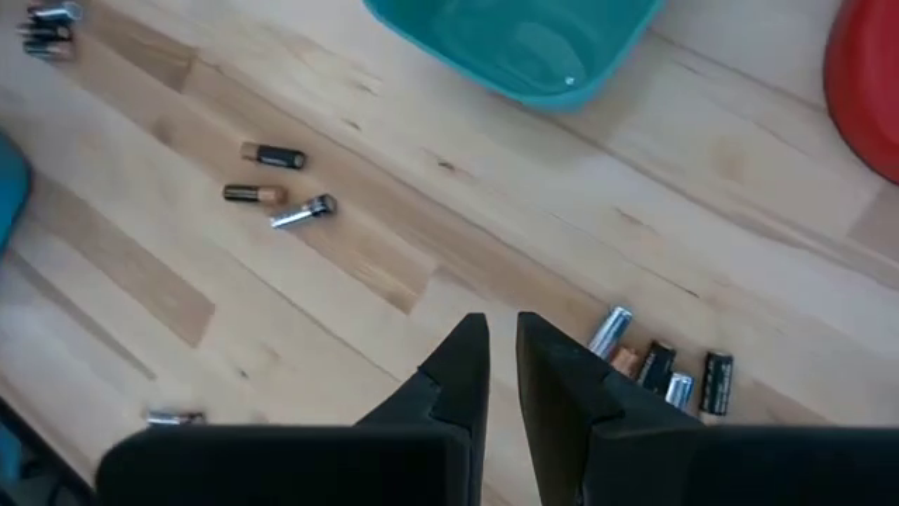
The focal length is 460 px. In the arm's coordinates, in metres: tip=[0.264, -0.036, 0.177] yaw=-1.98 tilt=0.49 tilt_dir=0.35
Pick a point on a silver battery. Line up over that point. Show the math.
Silver battery: at (610, 332)
Spot straight below the gripper: (574, 285)
Gap right in the picture: about 0.021 m
Gap up in the picture: about -0.027 m
Picture right, in the arm's axes = (cos(yaw), sin(yaw)) = (cos(-1.98), sin(-1.98)) = (-0.398, -0.917)
Picture up, in the arm's axes = (-sin(yaw), cos(yaw)) = (0.917, -0.398)
Move = gap right * picture right + gap up * picture up = 0.021 * (-0.398, -0.917) + (-0.027) * (0.917, -0.398) = (-0.033, -0.009) m
Target = tip + move = (0.264, -0.036) + (-0.033, -0.009) = (0.231, -0.045) m
Distance to move = sqrt((-0.033)^2 + (-0.009)^2) = 0.034 m
Lined up before moving (within 0.02 m)? 0.034 >= 0.02, so no
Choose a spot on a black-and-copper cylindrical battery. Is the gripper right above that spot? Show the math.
Black-and-copper cylindrical battery: at (273, 155)
Spot straight below the gripper: (574, 285)
Gap right in the picture: about -0.211 m
Gap up in the picture: about 0.090 m
Picture right, in the arm's axes = (cos(yaw), sin(yaw)) = (cos(-1.98), sin(-1.98)) = (-0.398, -0.917)
Picture up, in the arm's axes = (-sin(yaw), cos(yaw)) = (0.917, -0.398)
Move = gap right * picture right + gap up * picture up = -0.211 * (-0.398, -0.917) + 0.090 * (0.917, -0.398) = (0.167, 0.158) m
Target = tip + move = (0.264, -0.036) + (0.167, 0.158) = (0.431, 0.122) m
Distance to move = sqrt(0.167^2 + 0.158^2) = 0.230 m
Lined up (within 0.02 m)? 0.230 >= 0.02, so no
